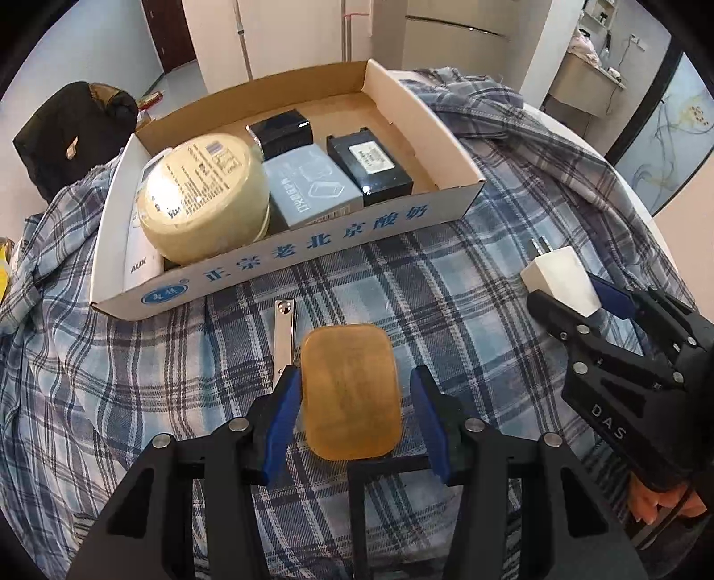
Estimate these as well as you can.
Prompt: which one is more distant the surface at (446, 333) or the surface at (146, 141)
Response: the surface at (146, 141)

Prompt: How far into the scene is the surface at (232, 305), counting from the camera?
Response: around 144 mm

Prompt: how far between the surface at (446, 333) and the surface at (232, 305)
Response: around 120 mm

